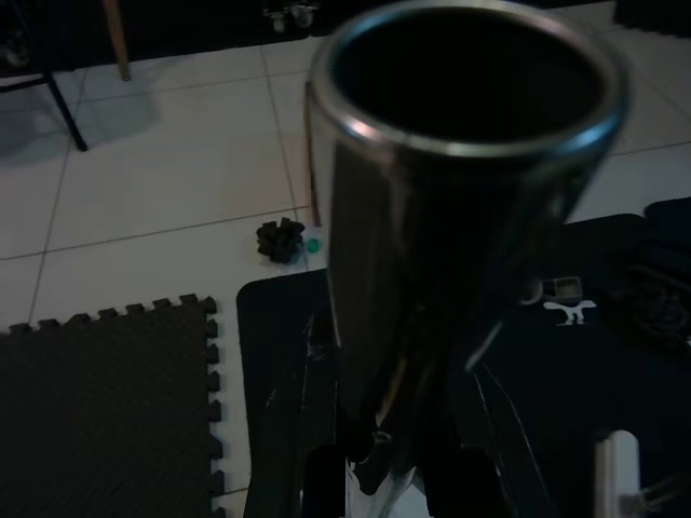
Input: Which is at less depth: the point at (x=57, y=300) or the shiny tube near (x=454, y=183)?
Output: The shiny tube near (x=454, y=183).
